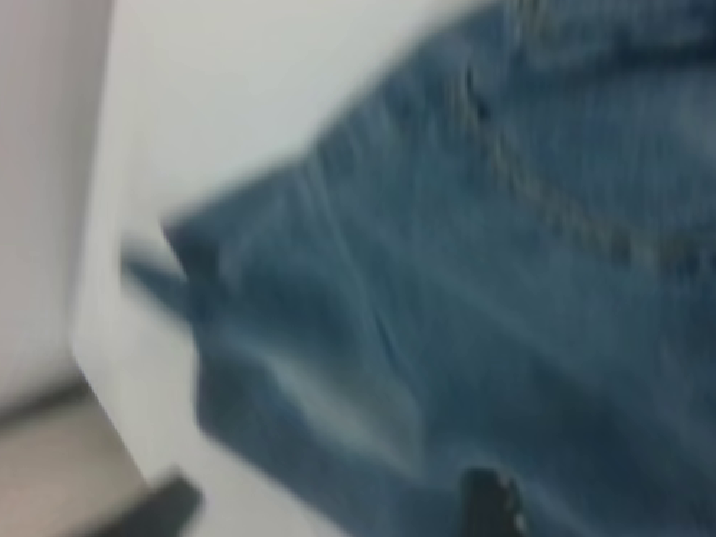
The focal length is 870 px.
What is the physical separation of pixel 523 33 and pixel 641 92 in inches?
1.47

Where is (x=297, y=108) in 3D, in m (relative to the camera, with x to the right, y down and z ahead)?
(-0.024, -0.064, 0.356)

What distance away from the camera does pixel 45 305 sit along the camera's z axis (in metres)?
0.801

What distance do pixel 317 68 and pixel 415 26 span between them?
6.5cm

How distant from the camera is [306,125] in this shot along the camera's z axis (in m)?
0.355

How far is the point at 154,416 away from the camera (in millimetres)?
764

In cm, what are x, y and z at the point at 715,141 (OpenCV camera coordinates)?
(8.1, -2.9, 19.8)

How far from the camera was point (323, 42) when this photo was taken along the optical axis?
0.321 metres

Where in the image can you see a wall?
(9, 159)

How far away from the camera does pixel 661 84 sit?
0.670ft

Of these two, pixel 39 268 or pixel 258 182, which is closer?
pixel 258 182

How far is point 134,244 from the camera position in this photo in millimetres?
599

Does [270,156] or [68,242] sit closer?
[270,156]

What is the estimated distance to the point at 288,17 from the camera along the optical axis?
0.333 m

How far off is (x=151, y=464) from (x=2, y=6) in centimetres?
49.2

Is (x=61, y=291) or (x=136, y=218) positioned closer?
(x=136, y=218)

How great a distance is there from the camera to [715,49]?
190 mm

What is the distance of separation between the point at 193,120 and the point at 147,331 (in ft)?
0.868
